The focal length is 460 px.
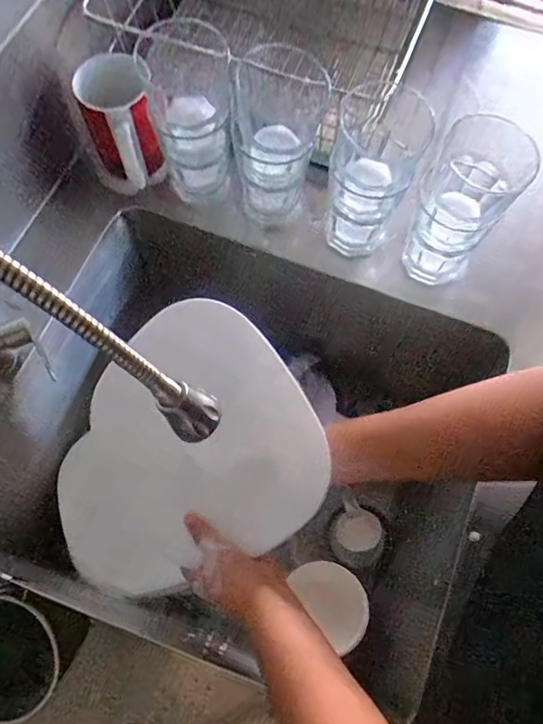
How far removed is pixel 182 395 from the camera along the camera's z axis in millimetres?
346

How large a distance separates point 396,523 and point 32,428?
1.705 ft

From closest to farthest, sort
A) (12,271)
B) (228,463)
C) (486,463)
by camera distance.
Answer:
(12,271)
(486,463)
(228,463)

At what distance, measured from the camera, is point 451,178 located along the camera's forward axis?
20.71 inches

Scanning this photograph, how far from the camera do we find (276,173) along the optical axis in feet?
1.805

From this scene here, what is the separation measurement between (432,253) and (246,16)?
44.3 centimetres

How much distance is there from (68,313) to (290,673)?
316mm

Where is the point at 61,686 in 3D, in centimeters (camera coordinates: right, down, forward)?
(-30.7, 47.8, 58.5)

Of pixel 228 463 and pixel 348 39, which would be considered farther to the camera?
pixel 348 39

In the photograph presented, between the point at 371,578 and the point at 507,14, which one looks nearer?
the point at 371,578

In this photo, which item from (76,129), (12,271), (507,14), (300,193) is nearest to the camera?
(12,271)

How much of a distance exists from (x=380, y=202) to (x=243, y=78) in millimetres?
191

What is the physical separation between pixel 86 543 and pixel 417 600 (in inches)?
18.35

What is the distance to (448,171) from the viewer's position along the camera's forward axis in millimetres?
522

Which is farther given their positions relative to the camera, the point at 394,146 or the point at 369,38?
the point at 369,38

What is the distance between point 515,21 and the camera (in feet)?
2.548

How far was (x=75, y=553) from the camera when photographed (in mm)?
570

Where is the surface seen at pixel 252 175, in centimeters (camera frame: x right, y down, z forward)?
(-2.1, -19.3, 56.3)

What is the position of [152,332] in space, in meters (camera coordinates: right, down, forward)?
(-0.116, -0.019, 0.461)

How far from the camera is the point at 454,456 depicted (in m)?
0.413

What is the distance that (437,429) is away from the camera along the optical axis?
16.35 inches

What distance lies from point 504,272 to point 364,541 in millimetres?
678

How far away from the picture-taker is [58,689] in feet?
1.896
